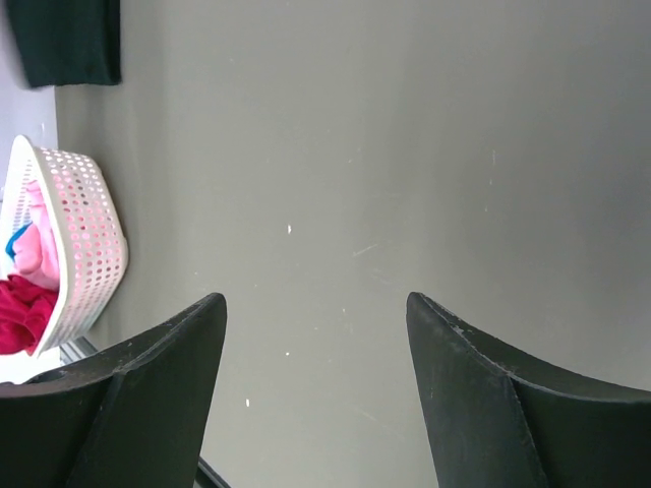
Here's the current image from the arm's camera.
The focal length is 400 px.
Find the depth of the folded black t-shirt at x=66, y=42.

About 50.9 centimeters

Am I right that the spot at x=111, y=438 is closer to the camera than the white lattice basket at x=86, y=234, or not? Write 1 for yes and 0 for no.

1

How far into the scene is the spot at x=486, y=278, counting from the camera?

About 21.9 centimeters

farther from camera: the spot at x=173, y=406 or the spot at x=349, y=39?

The spot at x=349, y=39

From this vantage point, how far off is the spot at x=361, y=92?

About 25.8 centimeters

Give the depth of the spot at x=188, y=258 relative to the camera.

About 42.8 centimeters

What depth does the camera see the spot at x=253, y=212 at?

About 34.5 centimeters

